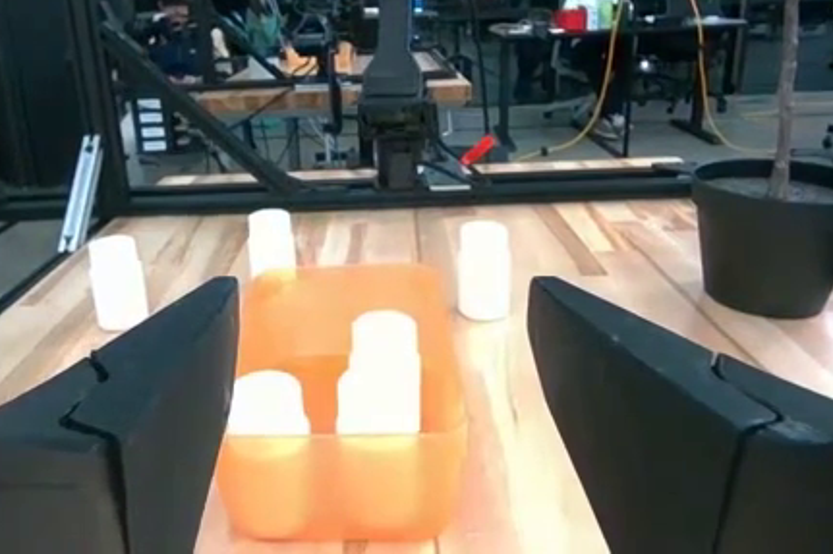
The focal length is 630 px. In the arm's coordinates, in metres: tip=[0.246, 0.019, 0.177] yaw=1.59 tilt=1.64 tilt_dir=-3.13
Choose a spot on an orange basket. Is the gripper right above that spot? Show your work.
Orange basket: at (317, 487)
Going straight down, the gripper lands: below the picture
Gap right in the picture ≈ -0.035 m
Gap up in the picture ≈ 0.139 m
Picture right, in the arm's axes = (cos(yaw), sin(yaw)) = (cos(1.59), sin(1.59)) = (-0.019, 1.000)
Picture up, in the arm's axes = (-sin(yaw), cos(yaw)) = (-1.000, -0.019)
Move = gap right · picture right + gap up · picture up = -0.035 · (-0.019, 1.000) + 0.139 · (-1.000, -0.019) = (-0.138, -0.038) m
Target = tip + move = (0.246, 0.019) + (-0.138, -0.038) = (0.108, -0.019) m
Length of the move = √((-0.138)² + (-0.038)²) = 0.143 m
Lined up (within 0.02 m)? 0.143 ≥ 0.02, so no
